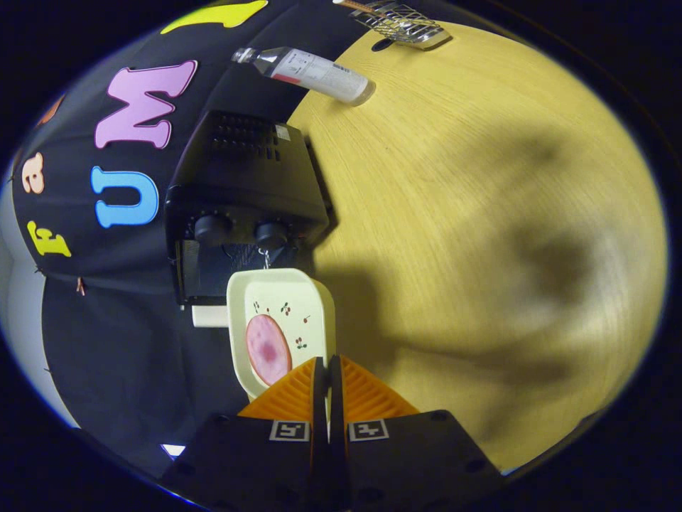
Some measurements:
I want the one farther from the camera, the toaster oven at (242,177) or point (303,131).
Point (303,131).

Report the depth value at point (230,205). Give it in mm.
198 mm.

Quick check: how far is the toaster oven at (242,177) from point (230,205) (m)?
0.044 m.

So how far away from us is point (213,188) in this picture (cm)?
19.0 cm.

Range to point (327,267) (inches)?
11.9 in.

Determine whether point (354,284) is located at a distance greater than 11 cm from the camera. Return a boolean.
True

